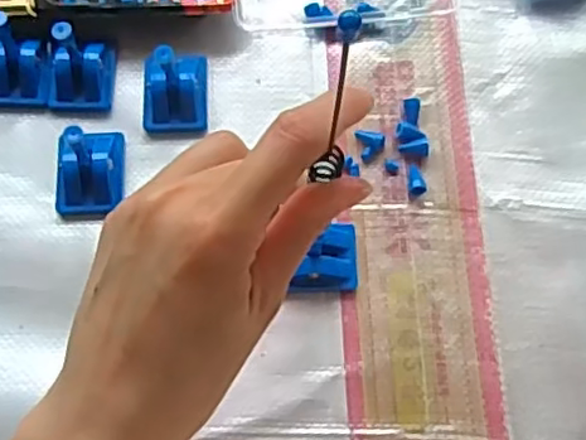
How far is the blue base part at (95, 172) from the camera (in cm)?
38.4
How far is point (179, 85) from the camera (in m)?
0.384
